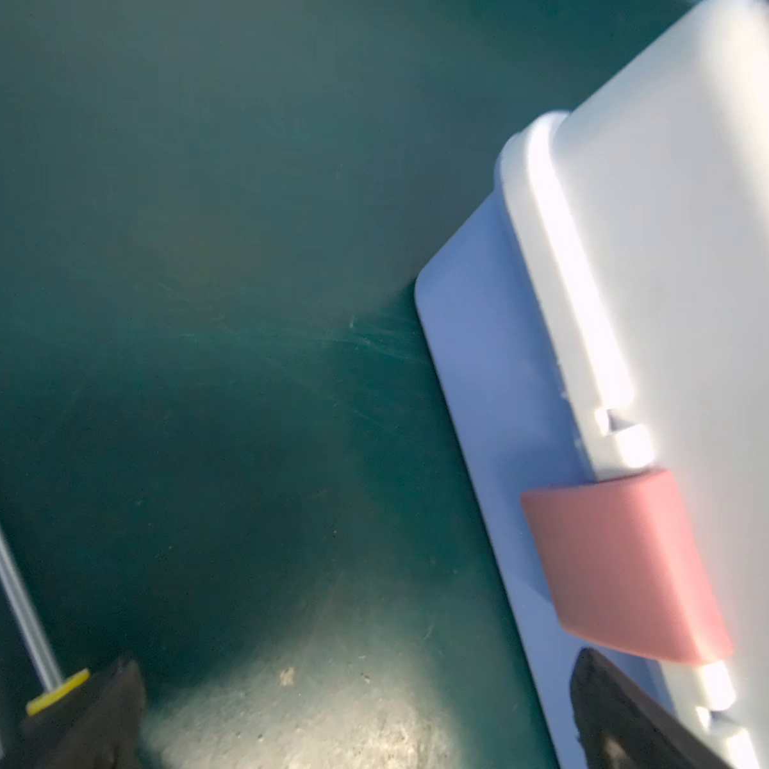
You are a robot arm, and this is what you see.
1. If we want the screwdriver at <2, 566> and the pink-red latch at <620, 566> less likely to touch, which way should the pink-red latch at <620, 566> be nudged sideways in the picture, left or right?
right
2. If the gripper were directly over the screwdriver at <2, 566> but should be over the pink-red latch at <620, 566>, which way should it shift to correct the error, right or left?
right
